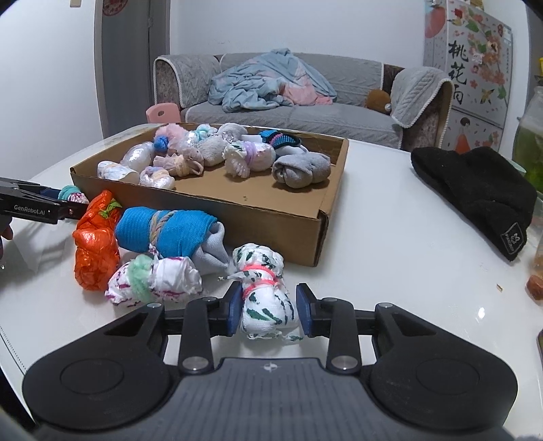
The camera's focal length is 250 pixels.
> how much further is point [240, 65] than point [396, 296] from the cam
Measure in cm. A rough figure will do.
123 centimeters.
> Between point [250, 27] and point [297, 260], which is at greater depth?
Point [250, 27].
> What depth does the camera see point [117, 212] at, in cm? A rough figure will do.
21 centimeters.
